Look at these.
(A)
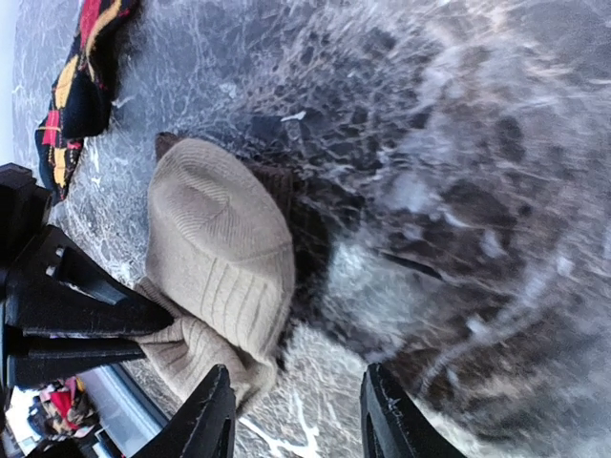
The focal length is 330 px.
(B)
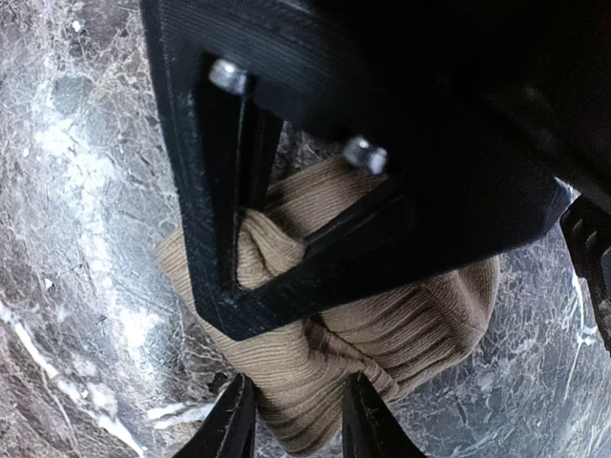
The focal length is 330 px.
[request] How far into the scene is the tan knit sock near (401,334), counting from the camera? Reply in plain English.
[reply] The distance between the camera and the tan knit sock near (401,334) comes out to 10.1 cm.
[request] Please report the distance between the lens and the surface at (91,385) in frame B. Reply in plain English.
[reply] The picture puts the surface at (91,385) in frame B at a depth of 9.3 cm.
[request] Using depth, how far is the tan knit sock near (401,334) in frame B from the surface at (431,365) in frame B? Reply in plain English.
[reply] The direct distance between the tan knit sock near (401,334) in frame B and the surface at (431,365) in frame B works out to 1.9 cm.
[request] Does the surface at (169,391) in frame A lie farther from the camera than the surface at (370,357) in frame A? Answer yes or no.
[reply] yes
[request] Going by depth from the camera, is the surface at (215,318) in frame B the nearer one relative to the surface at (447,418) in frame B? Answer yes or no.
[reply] yes
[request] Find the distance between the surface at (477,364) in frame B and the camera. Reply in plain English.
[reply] The z-distance from the camera to the surface at (477,364) in frame B is 12.4 cm.
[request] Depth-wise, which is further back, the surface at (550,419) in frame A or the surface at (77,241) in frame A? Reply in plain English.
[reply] Ranking the surface at (550,419) in frame A and the surface at (77,241) in frame A by depth, the farther comes out as the surface at (77,241) in frame A.
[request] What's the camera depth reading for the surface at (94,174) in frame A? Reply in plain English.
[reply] The surface at (94,174) in frame A has a depth from the camera of 19.1 cm.
